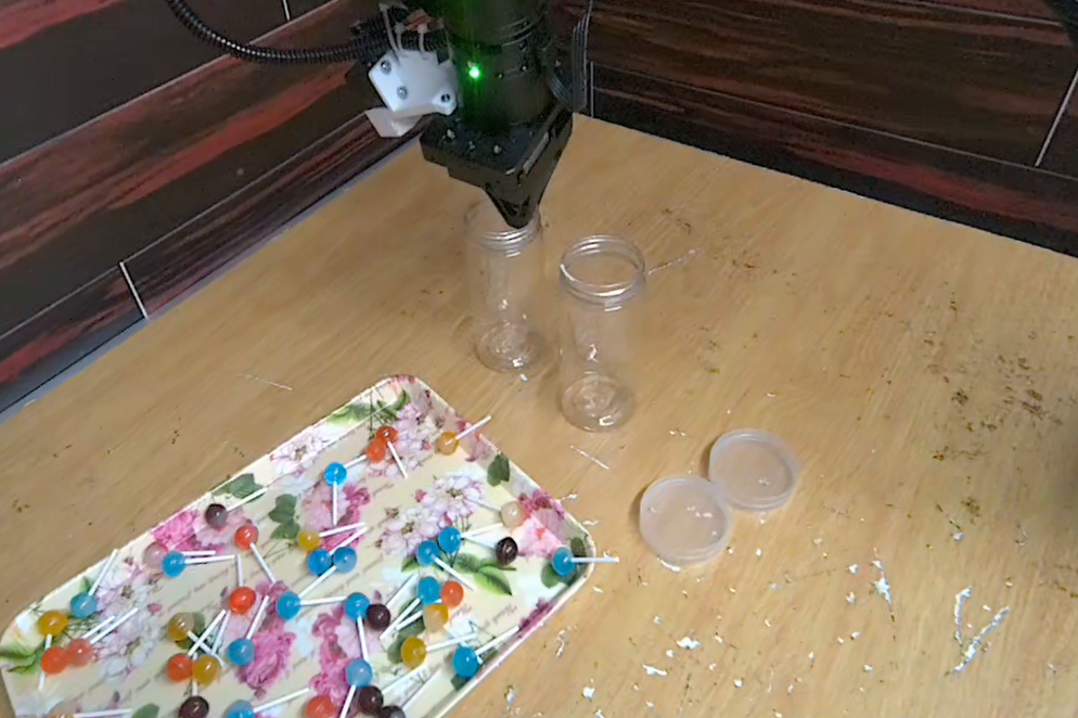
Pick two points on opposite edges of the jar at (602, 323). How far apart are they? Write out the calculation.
True size ≈ 12.8 cm
Edges: (602, 235), (602, 428)
Size in the image = 428 - 235 = 193 px
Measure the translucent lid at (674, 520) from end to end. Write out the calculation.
True size ≈ 5.6 cm
Edges: (639, 520), (731, 520)
Size in the image = 731 - 639 = 92 px
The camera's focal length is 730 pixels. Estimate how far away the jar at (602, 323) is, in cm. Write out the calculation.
Depth = focal length × true size / size in the image = 730 × 12.8 / 193 = 48.4 cm
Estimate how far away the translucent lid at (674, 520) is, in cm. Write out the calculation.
Depth = focal length × true size / size in the image = 730 × 5.6 / 92 = 44.4 cm
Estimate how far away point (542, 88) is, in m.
0.397
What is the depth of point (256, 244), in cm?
70.4
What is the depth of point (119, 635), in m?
0.422
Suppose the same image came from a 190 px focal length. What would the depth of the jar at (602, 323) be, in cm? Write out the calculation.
Depth = focal length × true size / size in the image = 190 × 12.8 / 193 = 12.6 cm
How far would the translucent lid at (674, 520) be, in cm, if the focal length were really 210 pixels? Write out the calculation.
Depth = focal length × true size / size in the image = 210 × 5.6 / 92 = 12.8 cm
